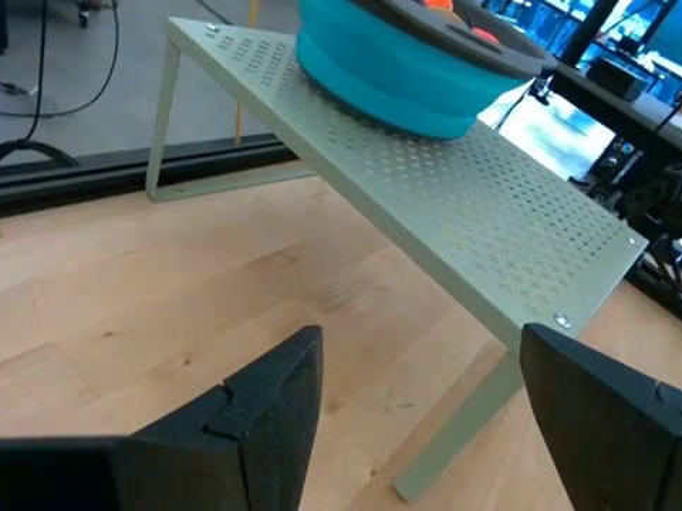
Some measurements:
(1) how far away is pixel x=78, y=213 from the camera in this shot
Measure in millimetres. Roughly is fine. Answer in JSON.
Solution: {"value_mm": 366}
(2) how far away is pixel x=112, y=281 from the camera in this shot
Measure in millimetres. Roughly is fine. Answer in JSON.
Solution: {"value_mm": 329}
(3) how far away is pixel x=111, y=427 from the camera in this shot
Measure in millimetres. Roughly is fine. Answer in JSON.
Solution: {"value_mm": 257}
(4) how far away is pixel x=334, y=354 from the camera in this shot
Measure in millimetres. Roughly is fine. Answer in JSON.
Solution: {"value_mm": 350}
